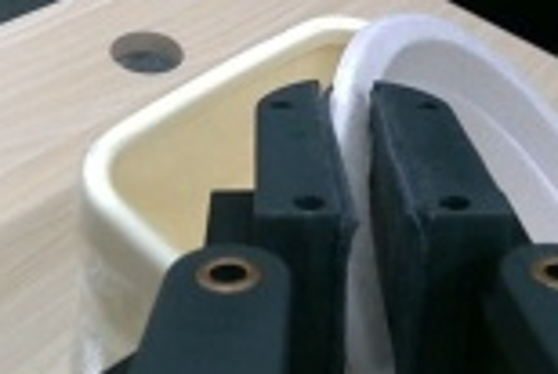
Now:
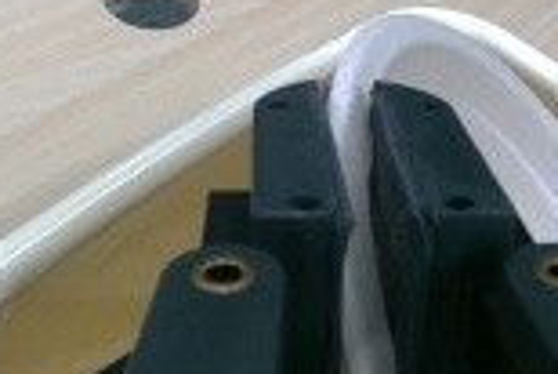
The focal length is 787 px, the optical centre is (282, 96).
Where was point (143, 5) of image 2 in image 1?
[141, 58]
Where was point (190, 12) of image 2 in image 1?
[177, 61]
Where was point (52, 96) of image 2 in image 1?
[81, 122]
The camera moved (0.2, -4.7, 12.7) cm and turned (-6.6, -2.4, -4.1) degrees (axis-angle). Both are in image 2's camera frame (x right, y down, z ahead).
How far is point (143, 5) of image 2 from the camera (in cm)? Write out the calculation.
Same point in image 1: (141, 58)
Lens distortion: small
Without the rotation = (141, 58) rotated by (6.6, 2.4, 4.1) degrees = (180, -42)
Disparity in y = -42 − 5 = -47 px
Pixels from centre = -42 − 96 = -138 px
Depth = (focal length × move down − pixels from centre × move ahead) / disparity = (787 × (-4.7) − (-138) × 12.7) / (-47) = (-3698.9 − (-1752.6)) / (-47) = -1946.3 / (-47) = 41.4 cm
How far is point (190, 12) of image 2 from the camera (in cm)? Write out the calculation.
Same point in image 1: (177, 61)
Lens distortion: small
Without the rotation = (177, 61) rotated by (6.6, 2.4, 4.1) degrees = (215, -37)
Disparity in y = -37 − 12 = -49 px
Pixels from centre = -37 − 96 = -133 px
Depth = (focal length × move down − pixels from centre × move ahead) / disparity = (787 × (-4.7) − (-133) × 12.7) / (-49) = (-3698.9 − (-1689.1)) / (-49) = -2009.8 / (-49) = 41.0 cm
